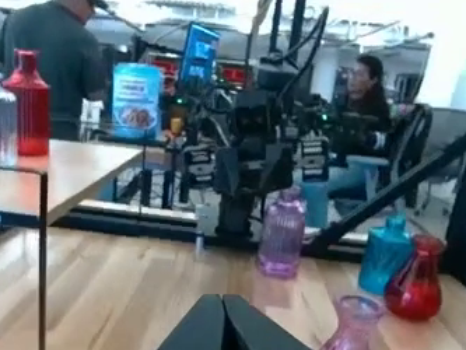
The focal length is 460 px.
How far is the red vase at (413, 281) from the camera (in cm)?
58.9
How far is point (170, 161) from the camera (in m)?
1.860
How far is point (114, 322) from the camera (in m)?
0.495
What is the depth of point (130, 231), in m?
0.779
